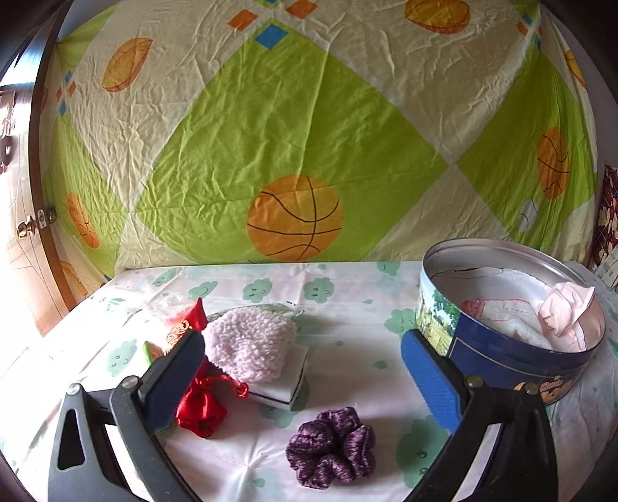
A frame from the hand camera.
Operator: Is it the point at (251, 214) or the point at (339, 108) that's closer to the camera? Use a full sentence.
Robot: Comparing the point at (251, 214) with the point at (339, 108), the nearer to the camera is the point at (339, 108).
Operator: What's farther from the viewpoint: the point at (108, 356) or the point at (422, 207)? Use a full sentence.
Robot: Between the point at (108, 356) and the point at (422, 207), the one lying at greater depth is the point at (422, 207).
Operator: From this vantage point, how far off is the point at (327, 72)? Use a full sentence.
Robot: From the viewpoint of this photo, the point at (327, 72) is 240 millimeters away.
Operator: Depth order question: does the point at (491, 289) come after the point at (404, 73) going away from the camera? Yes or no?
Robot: yes
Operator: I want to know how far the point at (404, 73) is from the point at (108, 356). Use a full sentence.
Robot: The point at (404, 73) and the point at (108, 356) are 552 millimeters apart.
